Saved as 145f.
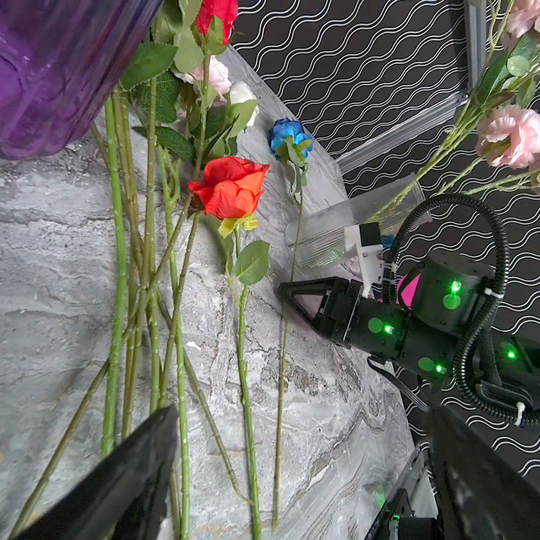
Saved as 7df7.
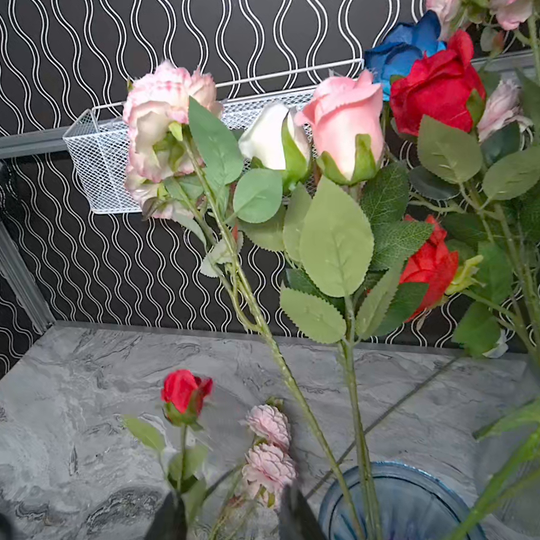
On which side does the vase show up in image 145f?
left
